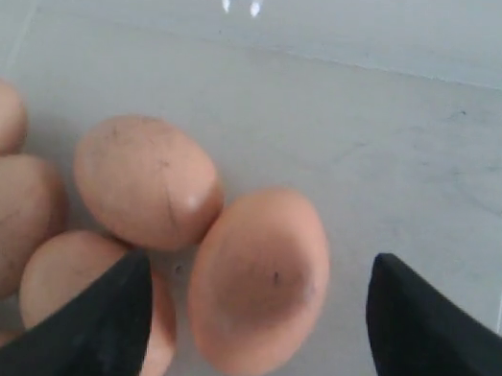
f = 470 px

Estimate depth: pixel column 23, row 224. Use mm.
Approximately 167 millimeters.
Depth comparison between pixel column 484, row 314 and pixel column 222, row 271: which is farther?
Pixel column 484, row 314.
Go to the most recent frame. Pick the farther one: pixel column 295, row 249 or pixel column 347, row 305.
Pixel column 347, row 305.
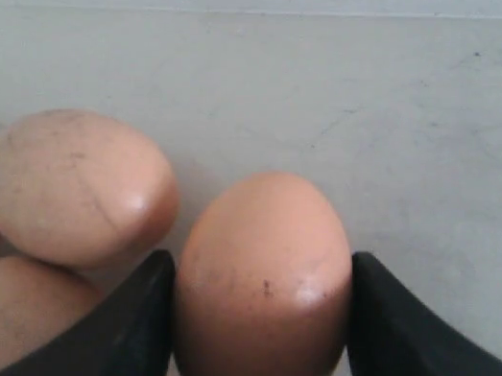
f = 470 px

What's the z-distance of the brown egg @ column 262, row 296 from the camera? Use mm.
Approximately 89 millimeters.
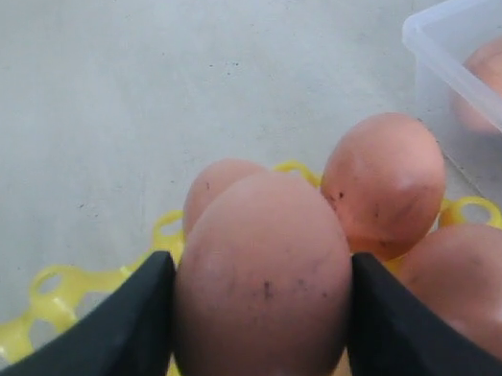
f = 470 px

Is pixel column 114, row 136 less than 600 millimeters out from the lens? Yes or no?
Yes.
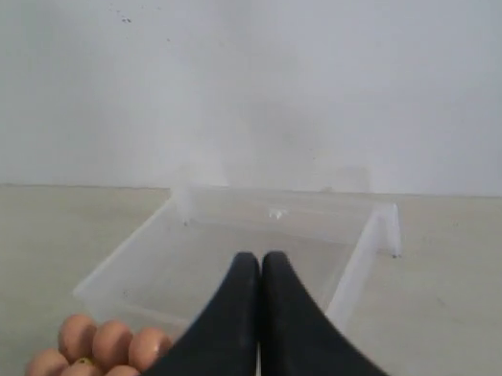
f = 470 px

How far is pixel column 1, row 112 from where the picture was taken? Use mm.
Approximately 932 millimeters.
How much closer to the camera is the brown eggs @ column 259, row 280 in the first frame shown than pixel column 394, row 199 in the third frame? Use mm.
21 millimeters.
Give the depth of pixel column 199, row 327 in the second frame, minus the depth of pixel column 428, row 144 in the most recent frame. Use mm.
-545 millimeters.
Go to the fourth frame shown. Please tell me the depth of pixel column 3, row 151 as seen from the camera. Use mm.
Approximately 1000 millimeters.
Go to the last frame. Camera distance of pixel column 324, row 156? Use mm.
Approximately 713 millimeters.
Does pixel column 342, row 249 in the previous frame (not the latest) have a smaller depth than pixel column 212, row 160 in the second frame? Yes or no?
Yes.
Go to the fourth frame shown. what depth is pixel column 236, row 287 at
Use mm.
Approximately 99 millimeters.
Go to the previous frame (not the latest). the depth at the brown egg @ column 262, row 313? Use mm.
Approximately 88 millimeters.
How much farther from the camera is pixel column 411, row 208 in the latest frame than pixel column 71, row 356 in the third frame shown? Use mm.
615 millimeters.
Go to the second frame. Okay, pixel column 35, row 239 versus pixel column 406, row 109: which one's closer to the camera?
Pixel column 35, row 239.
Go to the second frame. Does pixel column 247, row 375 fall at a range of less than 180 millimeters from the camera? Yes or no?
Yes.
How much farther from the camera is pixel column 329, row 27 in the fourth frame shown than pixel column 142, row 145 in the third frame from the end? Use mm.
467 millimeters.
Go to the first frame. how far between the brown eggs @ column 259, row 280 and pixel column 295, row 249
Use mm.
Approximately 13 millimeters.
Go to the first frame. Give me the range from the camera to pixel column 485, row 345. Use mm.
Approximately 79 millimeters.
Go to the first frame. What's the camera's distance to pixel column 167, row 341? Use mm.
Approximately 150 millimeters.
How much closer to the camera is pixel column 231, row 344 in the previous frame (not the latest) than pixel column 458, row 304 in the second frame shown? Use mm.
36 millimeters.
